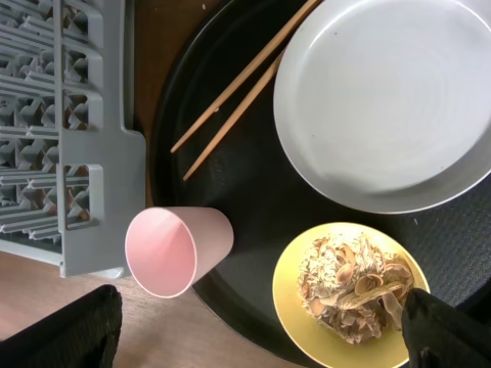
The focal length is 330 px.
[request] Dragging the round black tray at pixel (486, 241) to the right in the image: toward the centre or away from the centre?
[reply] away from the centre
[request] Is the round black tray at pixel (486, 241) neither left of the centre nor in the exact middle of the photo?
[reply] yes
